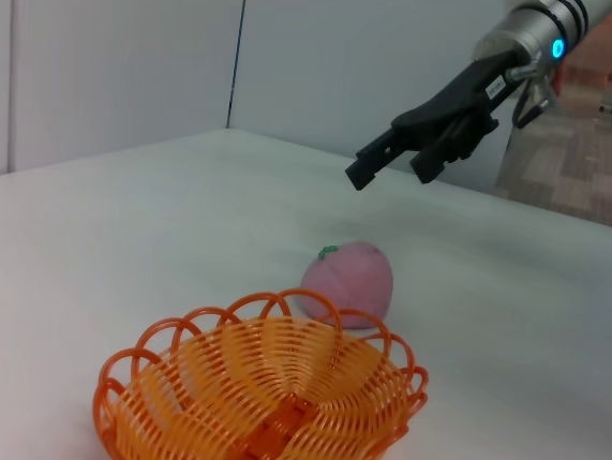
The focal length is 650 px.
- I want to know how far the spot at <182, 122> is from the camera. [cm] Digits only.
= 79.1
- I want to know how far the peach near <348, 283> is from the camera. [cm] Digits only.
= 39.9
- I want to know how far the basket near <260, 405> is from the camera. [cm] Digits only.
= 31.3
